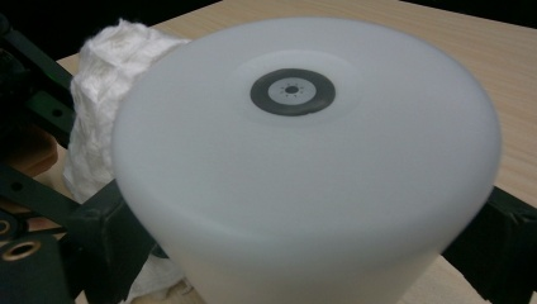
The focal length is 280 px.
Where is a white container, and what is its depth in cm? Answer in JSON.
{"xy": [304, 184], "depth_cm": 4.0}
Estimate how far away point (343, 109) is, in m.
0.050
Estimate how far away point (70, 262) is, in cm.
5.5
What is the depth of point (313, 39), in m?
0.071
